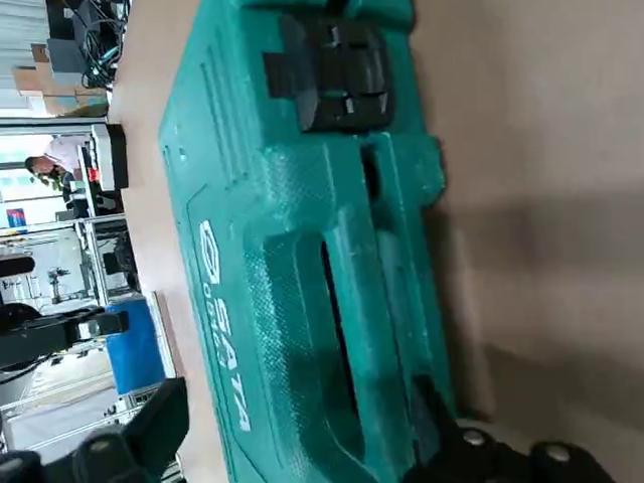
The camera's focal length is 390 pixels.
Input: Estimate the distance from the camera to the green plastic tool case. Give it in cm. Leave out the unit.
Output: 14.7
